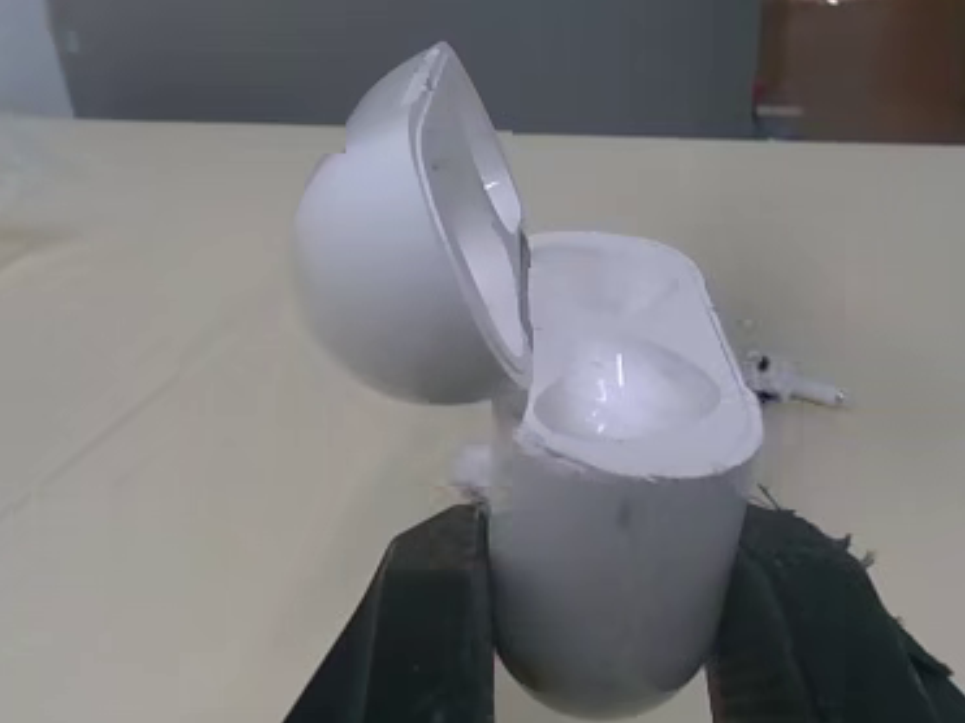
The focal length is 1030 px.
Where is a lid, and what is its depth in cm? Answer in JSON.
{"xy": [412, 256], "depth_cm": 7.2}
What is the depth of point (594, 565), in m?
0.076
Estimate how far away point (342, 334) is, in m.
0.079
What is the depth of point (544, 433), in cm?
7.5
